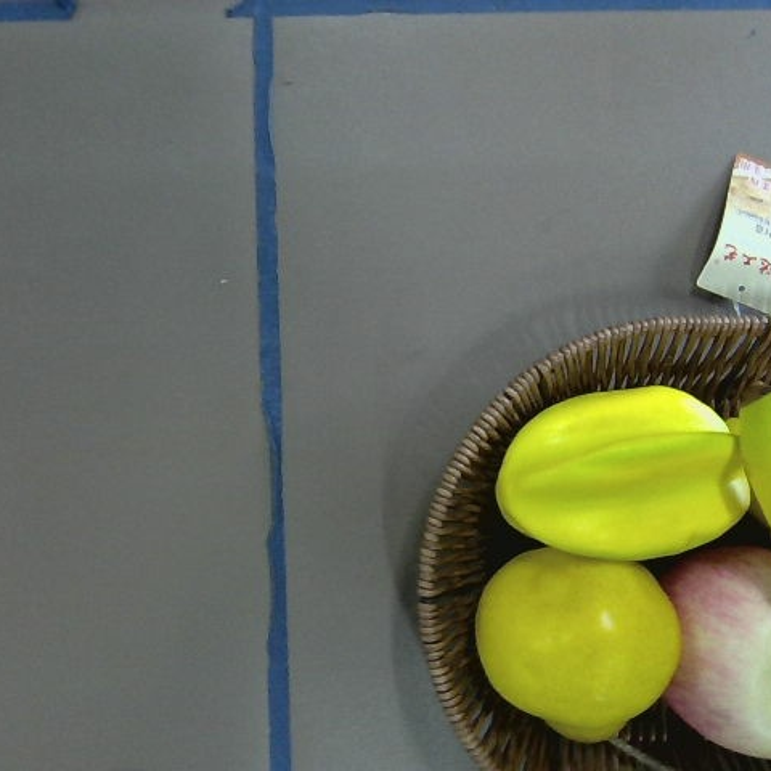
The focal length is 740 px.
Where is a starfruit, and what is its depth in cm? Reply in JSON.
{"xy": [615, 474], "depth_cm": 28.7}
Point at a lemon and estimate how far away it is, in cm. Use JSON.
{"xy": [577, 633], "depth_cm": 27.9}
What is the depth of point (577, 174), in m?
0.36
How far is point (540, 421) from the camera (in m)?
0.31
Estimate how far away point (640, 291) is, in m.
0.36
